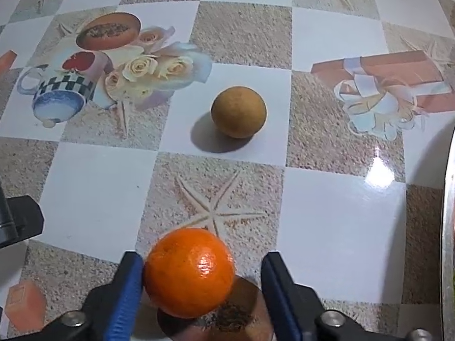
Question: what is distance of the orange mandarin to the camera
[1] 11.1 centimeters [2] 15.5 centimeters
Answer: [1]

Question: What's the actual width across the orange mandarin?
[1] 8.3 centimeters [2] 3.7 centimeters [3] 5.5 centimeters [4] 12.4 centimeters
Answer: [2]

Question: Report the depth value at the small brown round fruit.
[1] 3.9 centimeters [2] 14.3 centimeters [3] 7.5 centimeters [4] 27.4 centimeters
Answer: [2]

